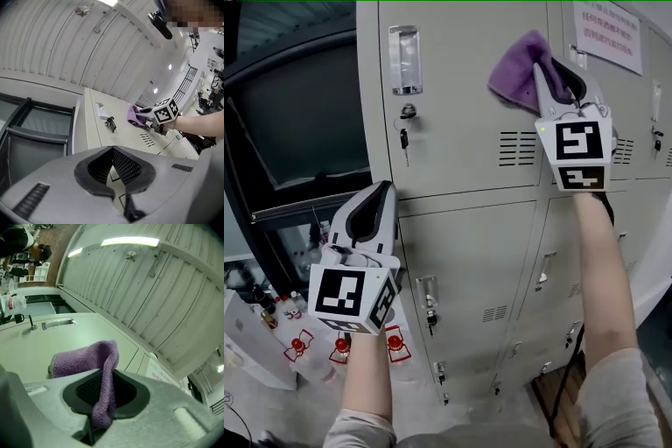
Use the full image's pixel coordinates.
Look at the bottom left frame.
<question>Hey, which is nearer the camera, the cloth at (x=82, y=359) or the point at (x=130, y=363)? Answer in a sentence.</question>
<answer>Of the cloth at (x=82, y=359) and the point at (x=130, y=363), the camera is closer to the cloth at (x=82, y=359).</answer>
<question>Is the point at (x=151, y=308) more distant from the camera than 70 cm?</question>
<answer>yes</answer>
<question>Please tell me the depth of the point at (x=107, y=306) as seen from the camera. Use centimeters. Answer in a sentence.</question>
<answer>From the viewpoint of this photo, the point at (x=107, y=306) is 157.5 cm away.</answer>
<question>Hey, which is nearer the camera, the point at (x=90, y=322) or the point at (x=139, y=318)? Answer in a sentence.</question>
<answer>Of the point at (x=90, y=322) and the point at (x=139, y=318), the camera is closer to the point at (x=90, y=322).</answer>
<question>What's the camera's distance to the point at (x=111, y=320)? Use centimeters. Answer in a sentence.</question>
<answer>The point at (x=111, y=320) sits 141.5 cm from the camera.</answer>
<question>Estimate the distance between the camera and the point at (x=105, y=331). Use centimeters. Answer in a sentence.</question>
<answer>The camera sees the point at (x=105, y=331) at a depth of 25.3 cm.</answer>
